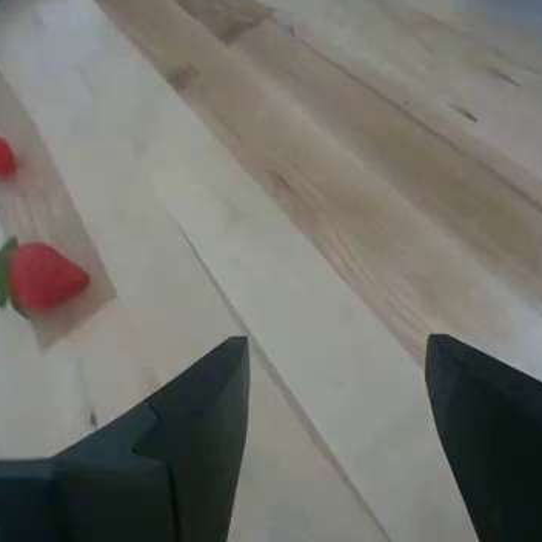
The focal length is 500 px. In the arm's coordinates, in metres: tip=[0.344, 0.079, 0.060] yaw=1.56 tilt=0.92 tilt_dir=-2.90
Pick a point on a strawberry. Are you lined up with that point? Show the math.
Strawberry: pixel (34, 279)
Going straight down, the gripper lands at: (391, 428)
Offset right in the image ≈ -0.159 m
Offset up in the image ≈ 0.073 m
Image right, in the arm's axes = (cos(yaw), sin(yaw)) = (cos(1.56), sin(1.56)) = (0.011, 1.000)
Image up, in the arm's axes = (-sin(yaw), cos(yaw)) = (-1.000, 0.011)
Move = offset right * image right + offset up * image up = -0.159 * (0.011, 1.000) + 0.073 * (-1.000, 0.011) = (-0.075, -0.158) m
Goal = tip + move = (0.344, 0.079) + (-0.075, -0.158) = (0.269, -0.079) m
Length of the move = sqrt((-0.075)^2 + (-0.158)^2) = 0.175 m
Lined up (within 0.02 m)? 0.175 >= 0.02, so no
